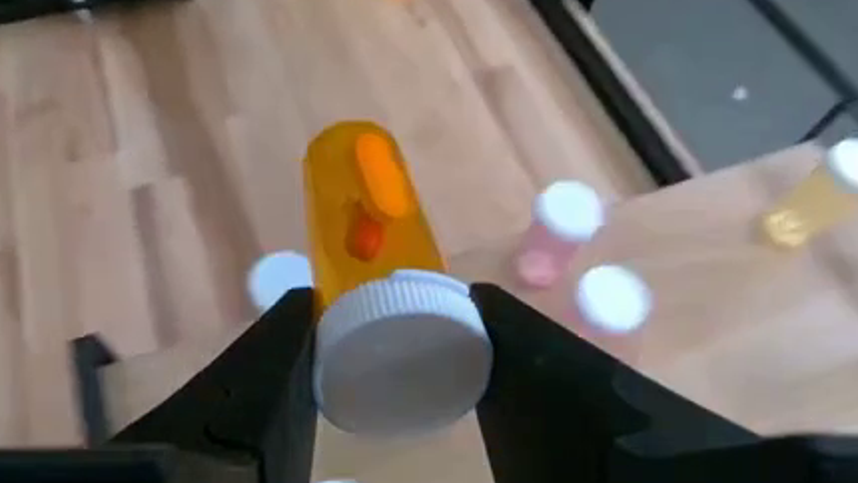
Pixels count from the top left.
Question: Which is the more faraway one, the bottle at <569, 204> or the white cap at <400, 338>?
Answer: Of the bottle at <569, 204> and the white cap at <400, 338>, the one with the larger depth is the bottle.

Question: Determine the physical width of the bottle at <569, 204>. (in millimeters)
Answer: The estimated width of the bottle at <569, 204> is 23 millimeters.

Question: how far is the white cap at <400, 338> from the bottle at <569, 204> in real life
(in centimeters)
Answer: Between the bottle at <569, 204> and the white cap at <400, 338>, the distance is 20.2 centimeters.

